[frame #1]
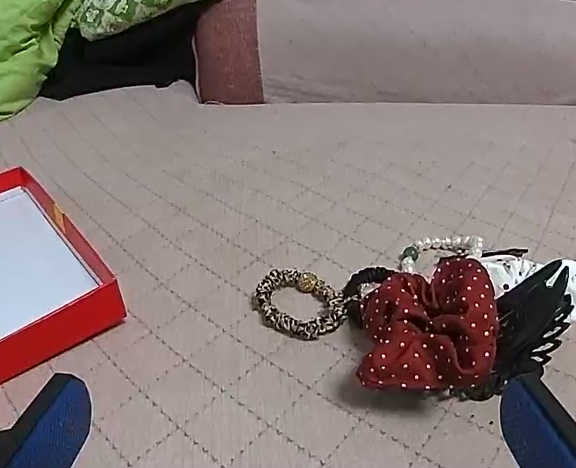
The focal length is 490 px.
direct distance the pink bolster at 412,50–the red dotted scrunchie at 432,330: 56.5 centimetres
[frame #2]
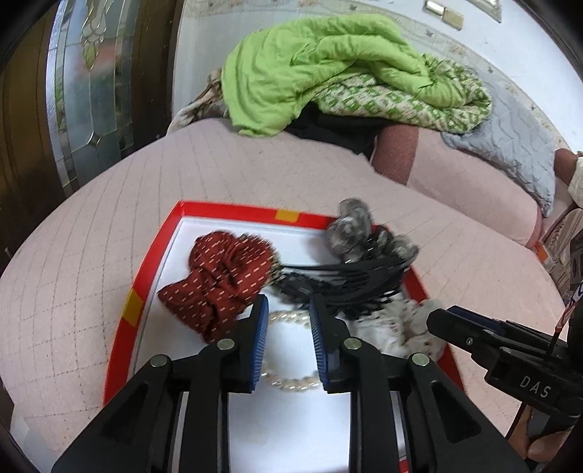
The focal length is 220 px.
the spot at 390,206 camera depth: 39.8 centimetres
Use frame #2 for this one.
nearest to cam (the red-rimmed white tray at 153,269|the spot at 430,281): the red-rimmed white tray at 153,269
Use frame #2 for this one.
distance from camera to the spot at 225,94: 48.3 centimetres
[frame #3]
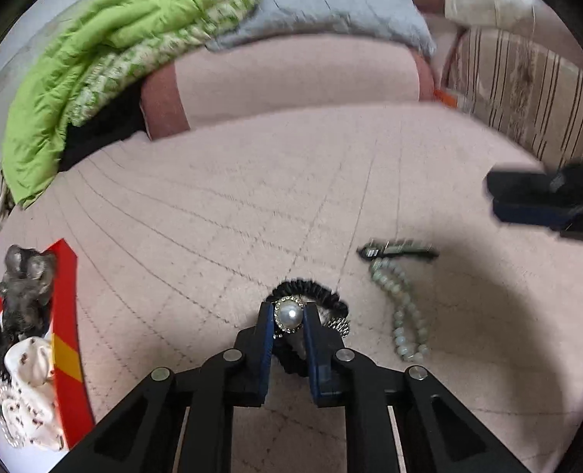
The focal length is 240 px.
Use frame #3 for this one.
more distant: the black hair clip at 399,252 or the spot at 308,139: the spot at 308,139
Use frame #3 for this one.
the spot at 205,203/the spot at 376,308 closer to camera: the spot at 376,308
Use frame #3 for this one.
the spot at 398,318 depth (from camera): 13.2 centimetres
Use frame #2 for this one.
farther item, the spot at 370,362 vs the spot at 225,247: the spot at 225,247
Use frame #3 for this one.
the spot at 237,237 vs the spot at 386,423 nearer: the spot at 386,423
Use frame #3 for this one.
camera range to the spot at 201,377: 6.2 centimetres
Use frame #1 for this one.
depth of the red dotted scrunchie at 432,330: 23.3 centimetres
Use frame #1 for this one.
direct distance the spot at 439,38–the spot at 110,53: 51.4 centimetres
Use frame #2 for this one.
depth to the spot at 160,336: 14.2 centimetres
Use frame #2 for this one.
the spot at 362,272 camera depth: 17.6 centimetres
